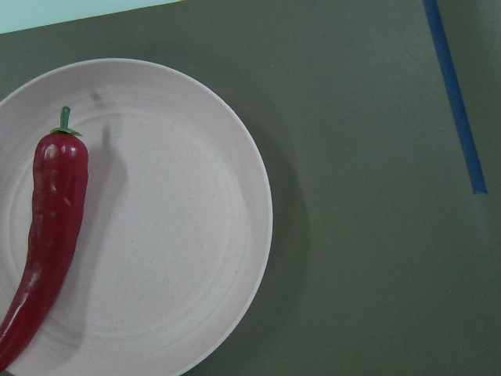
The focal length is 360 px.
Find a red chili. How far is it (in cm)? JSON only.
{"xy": [52, 236], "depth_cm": 24.3}
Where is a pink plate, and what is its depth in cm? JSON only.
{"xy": [181, 236], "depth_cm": 26.3}
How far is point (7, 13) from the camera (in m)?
0.303
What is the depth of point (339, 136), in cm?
27.8
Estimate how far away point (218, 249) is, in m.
0.260
